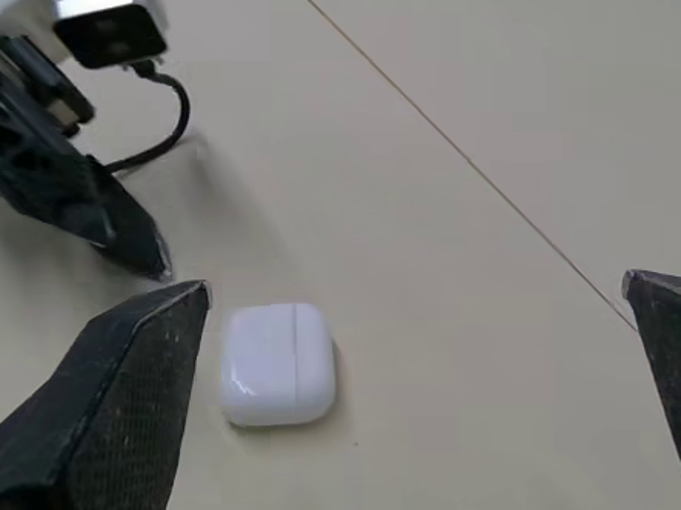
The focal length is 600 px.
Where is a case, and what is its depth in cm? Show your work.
Location: (277, 364)
Endpoints: (222, 367), (335, 362)
Span in the image = √((335 - 222)² + (367 - 362)²) = 113 px
Physical span ≈ 4.1 cm
Depth = focal length × physical span / span in the image = 600 × 4.1 / 113 = 21.8 cm
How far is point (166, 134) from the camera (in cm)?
35.9
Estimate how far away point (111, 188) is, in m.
0.254
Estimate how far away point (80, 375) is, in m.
0.067
